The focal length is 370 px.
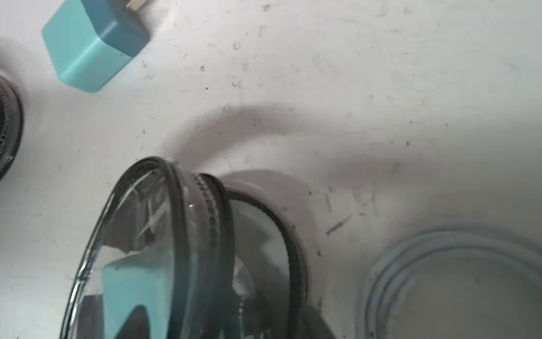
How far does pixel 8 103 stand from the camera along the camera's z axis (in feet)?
0.663

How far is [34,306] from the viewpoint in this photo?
7.56 inches

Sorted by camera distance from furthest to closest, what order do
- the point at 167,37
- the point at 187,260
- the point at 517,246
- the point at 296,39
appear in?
the point at 167,37 → the point at 296,39 → the point at 517,246 → the point at 187,260

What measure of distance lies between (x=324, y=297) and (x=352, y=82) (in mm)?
79

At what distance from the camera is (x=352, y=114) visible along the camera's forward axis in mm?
152

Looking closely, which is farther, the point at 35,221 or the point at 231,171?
the point at 35,221

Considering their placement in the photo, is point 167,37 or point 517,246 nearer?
point 517,246

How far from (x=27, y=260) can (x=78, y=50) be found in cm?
11.4

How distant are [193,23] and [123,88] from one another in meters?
0.051

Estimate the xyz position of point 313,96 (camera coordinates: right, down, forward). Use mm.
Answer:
(17, -30, 157)

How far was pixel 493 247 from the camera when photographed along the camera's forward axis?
13.3 centimetres

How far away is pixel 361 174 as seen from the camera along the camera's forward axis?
149 millimetres

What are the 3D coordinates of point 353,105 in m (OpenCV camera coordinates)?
(0.032, -0.025, 0.152)

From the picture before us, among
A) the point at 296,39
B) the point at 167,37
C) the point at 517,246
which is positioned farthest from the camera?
the point at 167,37

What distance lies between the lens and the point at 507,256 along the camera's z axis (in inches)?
5.23

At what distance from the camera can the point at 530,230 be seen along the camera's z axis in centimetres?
13.2

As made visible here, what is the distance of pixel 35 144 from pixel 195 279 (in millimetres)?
169

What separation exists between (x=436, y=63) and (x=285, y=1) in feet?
0.223

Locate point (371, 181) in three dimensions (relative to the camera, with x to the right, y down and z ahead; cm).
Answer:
(3.7, 0.3, 14.8)

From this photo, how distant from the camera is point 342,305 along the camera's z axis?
14.7cm

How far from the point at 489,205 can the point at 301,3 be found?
4.04 inches

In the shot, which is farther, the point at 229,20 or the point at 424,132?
the point at 229,20

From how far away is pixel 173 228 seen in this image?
0.100m
